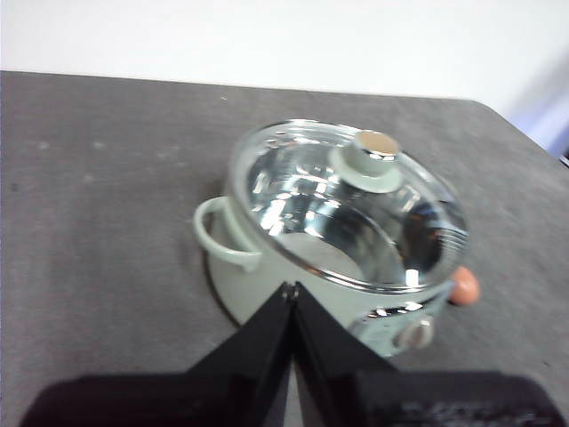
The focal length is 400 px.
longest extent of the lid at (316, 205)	0.236 meters
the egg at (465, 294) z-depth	0.497 meters
